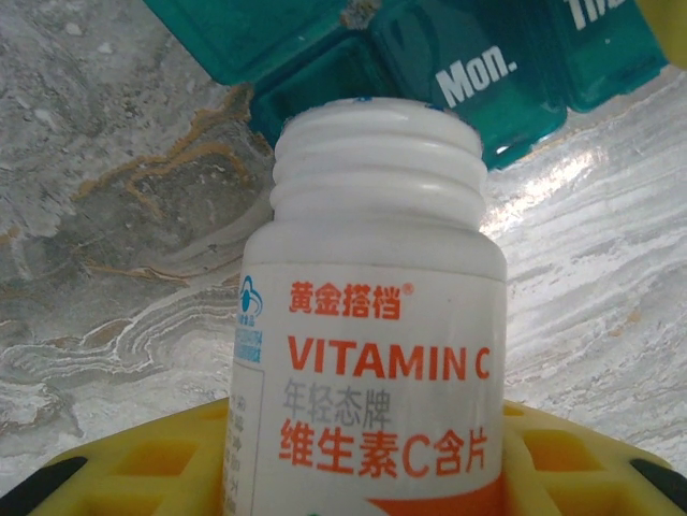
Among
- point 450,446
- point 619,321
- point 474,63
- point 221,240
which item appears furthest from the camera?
point 619,321

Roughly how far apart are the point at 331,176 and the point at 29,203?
8.9 centimetres

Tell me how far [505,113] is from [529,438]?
6.1 cm

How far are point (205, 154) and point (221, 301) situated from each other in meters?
0.042

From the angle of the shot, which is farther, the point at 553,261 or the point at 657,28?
the point at 553,261

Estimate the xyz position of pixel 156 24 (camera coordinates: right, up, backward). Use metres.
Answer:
(-0.043, 0.052, -0.092)

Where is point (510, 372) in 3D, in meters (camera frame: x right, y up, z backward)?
(0.056, -0.039, -0.145)

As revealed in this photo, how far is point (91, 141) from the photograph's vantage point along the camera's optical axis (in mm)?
101

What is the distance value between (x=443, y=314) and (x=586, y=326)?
10.6 cm

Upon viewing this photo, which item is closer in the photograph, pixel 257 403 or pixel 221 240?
pixel 257 403

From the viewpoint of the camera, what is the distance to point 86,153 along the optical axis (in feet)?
0.334

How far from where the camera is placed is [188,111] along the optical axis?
10.0cm

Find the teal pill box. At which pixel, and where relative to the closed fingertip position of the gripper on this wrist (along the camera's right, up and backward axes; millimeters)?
(323, 91), offset (-6, 68, 10)

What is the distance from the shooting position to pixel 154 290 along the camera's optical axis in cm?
11.9

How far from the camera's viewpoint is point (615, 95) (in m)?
0.087

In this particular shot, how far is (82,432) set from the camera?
137mm

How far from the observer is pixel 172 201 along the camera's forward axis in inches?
4.28

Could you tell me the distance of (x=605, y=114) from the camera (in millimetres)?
111
